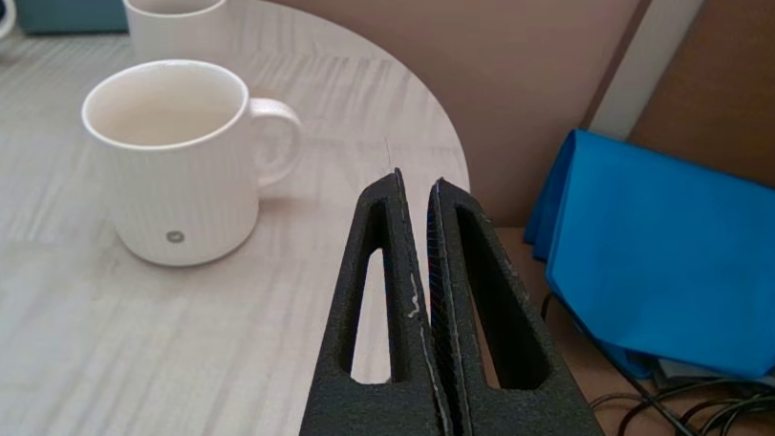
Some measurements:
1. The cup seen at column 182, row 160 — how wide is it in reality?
12 centimetres.
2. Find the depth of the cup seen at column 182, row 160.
33 centimetres.
